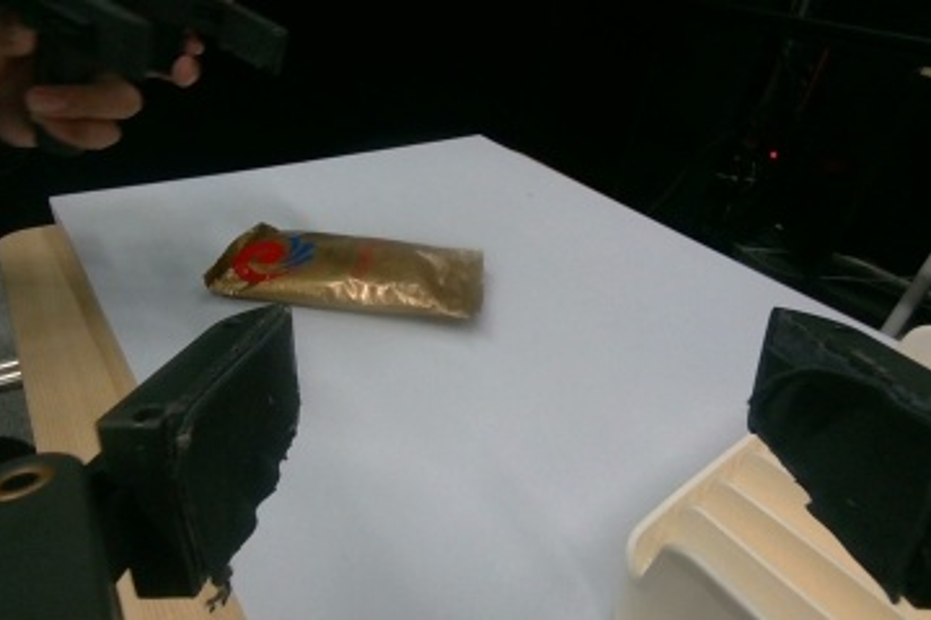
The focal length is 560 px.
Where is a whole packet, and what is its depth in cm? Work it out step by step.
Pixel: (347, 275)
Edge pixels: (217, 258), (482, 289)
Apparent size = sqrt((482 - 217)**2 + (289 - 258)**2) = 267 px
True size ~ 19.7 cm
Depth = focal length * true size / apparent size = 560 * 19.7 / 267 = 41.3 cm
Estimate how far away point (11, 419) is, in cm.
111.0
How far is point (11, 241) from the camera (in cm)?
46.7
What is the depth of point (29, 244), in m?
0.465
